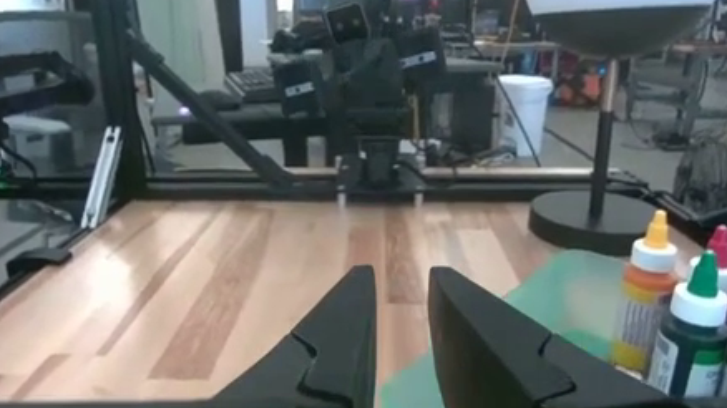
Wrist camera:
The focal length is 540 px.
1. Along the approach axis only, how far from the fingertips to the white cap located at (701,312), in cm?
16.2 cm
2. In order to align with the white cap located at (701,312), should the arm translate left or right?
Right
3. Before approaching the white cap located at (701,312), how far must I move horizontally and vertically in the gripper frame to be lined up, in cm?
Right: 18.7 cm; down: 11.2 cm
